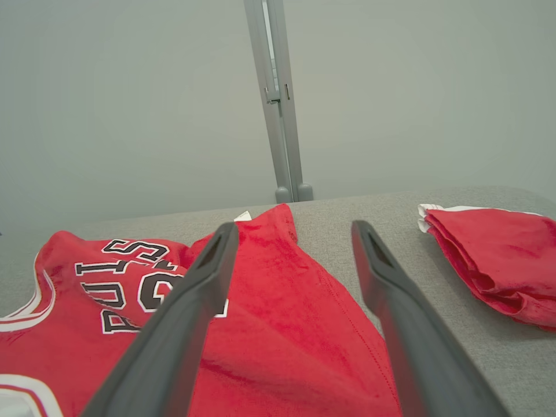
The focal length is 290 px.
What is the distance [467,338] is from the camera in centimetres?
23.7

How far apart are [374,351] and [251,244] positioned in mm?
197

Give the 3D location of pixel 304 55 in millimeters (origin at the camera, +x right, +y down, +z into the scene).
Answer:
(50, -282, 519)

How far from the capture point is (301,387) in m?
0.203

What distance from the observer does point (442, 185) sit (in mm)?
622

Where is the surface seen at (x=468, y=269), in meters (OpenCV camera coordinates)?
(0.175, 0.056, 0.256)

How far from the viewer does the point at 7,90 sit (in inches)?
23.75

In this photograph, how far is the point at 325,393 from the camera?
0.200m

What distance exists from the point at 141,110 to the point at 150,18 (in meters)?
0.175

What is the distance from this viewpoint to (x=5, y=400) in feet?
0.806

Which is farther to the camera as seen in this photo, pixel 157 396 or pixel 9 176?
pixel 9 176

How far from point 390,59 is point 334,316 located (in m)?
0.473

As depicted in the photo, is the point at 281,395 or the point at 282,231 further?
the point at 282,231

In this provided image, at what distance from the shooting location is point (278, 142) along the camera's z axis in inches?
23.59

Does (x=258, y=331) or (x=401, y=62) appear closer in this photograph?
(x=258, y=331)

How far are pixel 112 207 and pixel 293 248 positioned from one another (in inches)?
23.66

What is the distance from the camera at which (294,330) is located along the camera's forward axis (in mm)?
259
